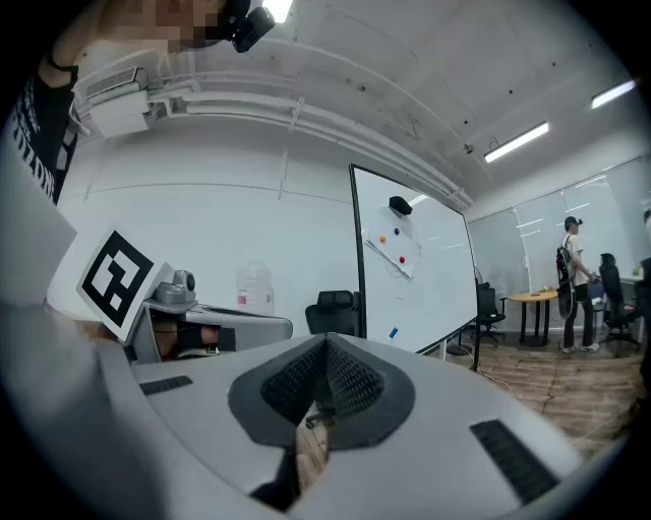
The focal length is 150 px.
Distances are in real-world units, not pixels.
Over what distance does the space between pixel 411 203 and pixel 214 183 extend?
1.762 m

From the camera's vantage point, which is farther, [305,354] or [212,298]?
[212,298]

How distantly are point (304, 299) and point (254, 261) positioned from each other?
56.4 cm

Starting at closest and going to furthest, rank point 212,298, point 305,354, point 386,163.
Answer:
point 305,354 → point 212,298 → point 386,163

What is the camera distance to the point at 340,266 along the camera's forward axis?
1.608 metres

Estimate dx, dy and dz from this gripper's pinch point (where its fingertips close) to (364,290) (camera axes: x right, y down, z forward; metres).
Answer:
(0.142, 0.066, 0.441)

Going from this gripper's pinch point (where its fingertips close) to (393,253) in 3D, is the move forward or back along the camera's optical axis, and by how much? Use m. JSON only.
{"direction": "forward", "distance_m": 0.529}

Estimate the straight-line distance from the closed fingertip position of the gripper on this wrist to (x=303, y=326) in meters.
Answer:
1.365

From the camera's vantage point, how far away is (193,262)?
1.070m

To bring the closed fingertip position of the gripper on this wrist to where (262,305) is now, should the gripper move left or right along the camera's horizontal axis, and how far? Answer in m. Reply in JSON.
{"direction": "left", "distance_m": 0.477}

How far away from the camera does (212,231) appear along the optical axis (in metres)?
1.182

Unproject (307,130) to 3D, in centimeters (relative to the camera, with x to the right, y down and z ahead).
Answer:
(-22.2, -141.2, 138.6)

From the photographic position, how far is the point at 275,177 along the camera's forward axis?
60.07 inches

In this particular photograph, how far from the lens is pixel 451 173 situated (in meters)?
2.594

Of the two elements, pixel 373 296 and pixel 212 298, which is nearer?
pixel 373 296

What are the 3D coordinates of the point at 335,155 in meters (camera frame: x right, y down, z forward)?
(0.102, -1.458, 1.927)

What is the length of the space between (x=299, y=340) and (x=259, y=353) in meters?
0.029

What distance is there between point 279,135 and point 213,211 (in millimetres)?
1338

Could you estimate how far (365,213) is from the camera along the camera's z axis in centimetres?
62.1

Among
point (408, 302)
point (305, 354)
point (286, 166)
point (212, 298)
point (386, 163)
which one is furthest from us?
point (386, 163)

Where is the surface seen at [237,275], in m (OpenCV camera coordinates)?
(-0.684, 0.129, 1.058)

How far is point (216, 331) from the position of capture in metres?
0.095

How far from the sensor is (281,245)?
140.9cm

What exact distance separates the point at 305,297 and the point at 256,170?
1.456 metres

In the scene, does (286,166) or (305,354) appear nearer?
(305,354)

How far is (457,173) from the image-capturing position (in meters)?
2.558

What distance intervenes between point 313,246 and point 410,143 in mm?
2507
